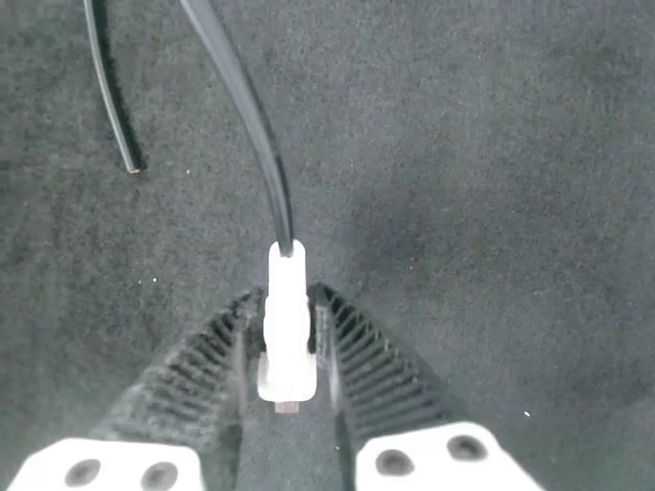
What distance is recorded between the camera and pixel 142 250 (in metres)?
0.165

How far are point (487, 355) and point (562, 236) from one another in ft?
0.176

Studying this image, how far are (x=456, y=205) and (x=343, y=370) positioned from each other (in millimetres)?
97

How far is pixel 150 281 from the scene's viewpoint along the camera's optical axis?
0.167m

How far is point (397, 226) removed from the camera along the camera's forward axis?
6.78 inches

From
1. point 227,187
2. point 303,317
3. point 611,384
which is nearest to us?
point 303,317

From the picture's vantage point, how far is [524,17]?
168 mm

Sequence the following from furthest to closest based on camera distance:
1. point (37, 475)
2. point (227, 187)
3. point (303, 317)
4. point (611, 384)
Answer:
point (611, 384), point (227, 187), point (303, 317), point (37, 475)

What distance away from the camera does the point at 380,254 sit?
0.173 metres

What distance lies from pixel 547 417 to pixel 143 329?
0.159 metres

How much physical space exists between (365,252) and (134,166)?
0.087m

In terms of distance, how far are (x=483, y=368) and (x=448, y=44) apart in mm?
122

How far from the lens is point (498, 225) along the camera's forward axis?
17.5cm

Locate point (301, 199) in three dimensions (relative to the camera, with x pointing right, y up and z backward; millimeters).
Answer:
(-7, 14, -168)

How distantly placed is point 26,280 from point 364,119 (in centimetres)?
13.2

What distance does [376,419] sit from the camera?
8.4 cm

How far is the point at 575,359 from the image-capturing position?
18.4cm

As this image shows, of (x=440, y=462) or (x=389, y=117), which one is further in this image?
(x=389, y=117)

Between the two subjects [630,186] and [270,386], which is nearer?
[270,386]

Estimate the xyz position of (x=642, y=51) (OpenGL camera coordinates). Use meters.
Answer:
(0.119, 0.070, -0.172)

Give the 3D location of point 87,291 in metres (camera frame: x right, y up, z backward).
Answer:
(-0.083, -0.019, -0.165)

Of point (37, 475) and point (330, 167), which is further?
point (330, 167)

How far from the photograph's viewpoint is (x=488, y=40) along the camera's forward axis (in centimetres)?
16.8
